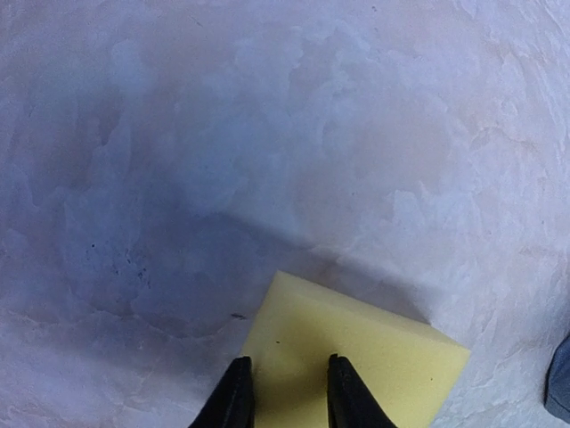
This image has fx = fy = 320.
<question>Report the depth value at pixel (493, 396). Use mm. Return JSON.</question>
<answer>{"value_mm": 153}</answer>
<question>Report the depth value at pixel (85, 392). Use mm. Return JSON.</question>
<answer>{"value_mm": 103}</answer>
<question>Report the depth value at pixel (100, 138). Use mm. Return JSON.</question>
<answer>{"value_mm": 100}</answer>
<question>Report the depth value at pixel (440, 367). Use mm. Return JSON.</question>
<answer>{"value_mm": 96}</answer>
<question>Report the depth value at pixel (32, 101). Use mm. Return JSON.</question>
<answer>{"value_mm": 92}</answer>
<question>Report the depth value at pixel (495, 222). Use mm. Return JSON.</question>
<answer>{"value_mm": 140}</answer>
